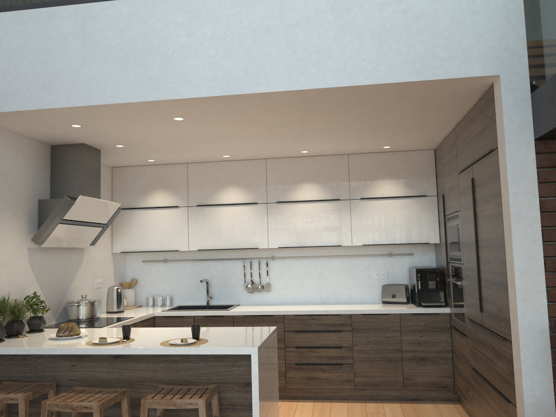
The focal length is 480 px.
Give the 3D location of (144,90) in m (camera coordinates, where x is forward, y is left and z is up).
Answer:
(3.10, 0.86, 0.76)

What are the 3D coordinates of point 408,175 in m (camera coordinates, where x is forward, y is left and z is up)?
(4.86, -1.32, 0.33)

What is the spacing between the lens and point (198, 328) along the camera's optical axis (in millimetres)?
3140

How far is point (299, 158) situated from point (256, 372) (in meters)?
2.68

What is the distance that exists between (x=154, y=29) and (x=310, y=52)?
3.40 feet

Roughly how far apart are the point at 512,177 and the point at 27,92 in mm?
3106

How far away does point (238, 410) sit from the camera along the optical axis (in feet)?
10.0

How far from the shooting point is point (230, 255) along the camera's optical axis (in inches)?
212

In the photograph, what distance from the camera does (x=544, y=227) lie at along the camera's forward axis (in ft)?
8.87

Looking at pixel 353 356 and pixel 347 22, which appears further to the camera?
pixel 353 356

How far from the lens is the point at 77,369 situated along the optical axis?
10.6ft

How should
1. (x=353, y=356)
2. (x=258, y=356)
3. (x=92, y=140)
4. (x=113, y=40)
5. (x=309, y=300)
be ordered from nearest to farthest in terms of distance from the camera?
(x=258, y=356)
(x=113, y=40)
(x=92, y=140)
(x=353, y=356)
(x=309, y=300)

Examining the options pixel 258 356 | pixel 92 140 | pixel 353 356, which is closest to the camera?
pixel 258 356

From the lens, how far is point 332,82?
2933mm

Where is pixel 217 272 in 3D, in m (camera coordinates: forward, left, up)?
(5.38, 0.68, -0.71)

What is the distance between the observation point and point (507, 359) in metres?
2.88

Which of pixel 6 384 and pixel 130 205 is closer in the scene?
pixel 6 384

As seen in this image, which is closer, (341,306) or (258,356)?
(258,356)

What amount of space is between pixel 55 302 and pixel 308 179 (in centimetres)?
264

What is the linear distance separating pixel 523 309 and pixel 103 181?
13.5 feet

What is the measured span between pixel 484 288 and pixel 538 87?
1355 millimetres

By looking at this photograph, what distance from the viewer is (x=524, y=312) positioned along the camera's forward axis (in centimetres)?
267

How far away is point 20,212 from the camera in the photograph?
379 centimetres
